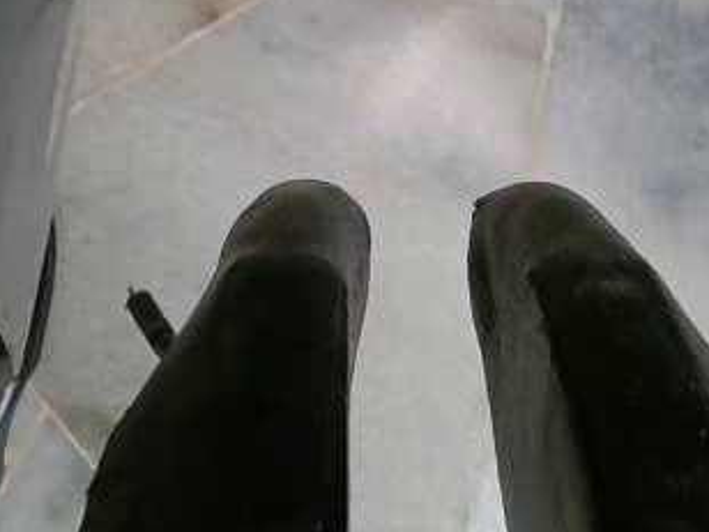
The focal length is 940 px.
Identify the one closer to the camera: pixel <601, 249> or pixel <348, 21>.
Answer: pixel <601, 249>
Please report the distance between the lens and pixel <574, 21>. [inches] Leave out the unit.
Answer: 20.8
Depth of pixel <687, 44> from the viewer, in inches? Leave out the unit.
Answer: 21.5
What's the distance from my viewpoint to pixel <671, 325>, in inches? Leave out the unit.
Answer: 2.7
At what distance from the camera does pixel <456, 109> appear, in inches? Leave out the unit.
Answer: 20.6
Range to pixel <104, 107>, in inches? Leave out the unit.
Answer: 19.0
